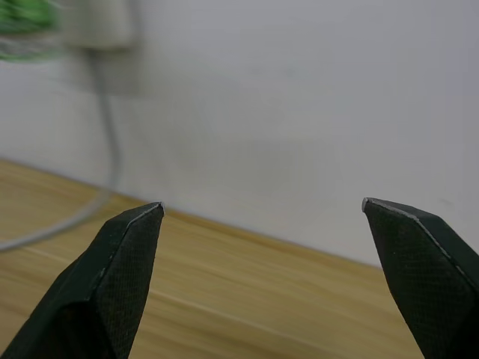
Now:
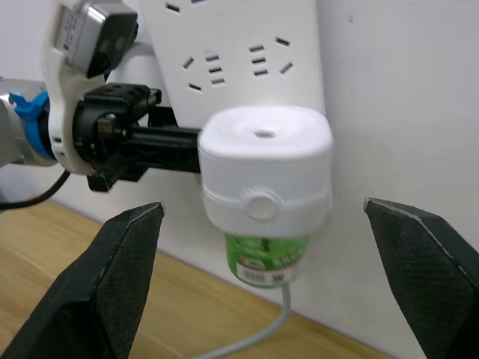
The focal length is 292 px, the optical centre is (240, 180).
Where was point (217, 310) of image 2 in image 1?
[59, 204]
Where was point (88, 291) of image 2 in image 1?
on the gripper
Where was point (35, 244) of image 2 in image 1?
out of view
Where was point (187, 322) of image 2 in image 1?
[20, 215]
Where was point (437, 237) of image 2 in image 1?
on the gripper
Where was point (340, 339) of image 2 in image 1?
[184, 217]
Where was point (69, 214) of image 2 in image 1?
out of view
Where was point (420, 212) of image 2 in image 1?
on the gripper
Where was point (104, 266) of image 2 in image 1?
on the gripper
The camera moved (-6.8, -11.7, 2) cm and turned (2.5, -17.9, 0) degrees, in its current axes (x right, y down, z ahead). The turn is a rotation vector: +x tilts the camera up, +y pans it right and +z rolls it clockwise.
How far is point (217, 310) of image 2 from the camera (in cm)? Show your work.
In image 1: (59, 204)
Lens distortion: small
With the camera's turn undone = (59, 204) rotated by (-2.5, 17.9, 0) degrees = (167, 213)
Disparity in y = 213 - 310 = -97 px
Pixels from centre = 213 - 180 = 33 px
Depth = (focal length × move down - pixels from centre × move ahead) / disparity = (292 × (-11.7) - 33 × 2) / (-97) = (-3416.4 - 66) / (-97) = -3482.4 / (-97) = 35.9 cm
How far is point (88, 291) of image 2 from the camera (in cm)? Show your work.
In image 1: it moves with the camera, so can't triangulate
Depth ≈ 5.7 cm
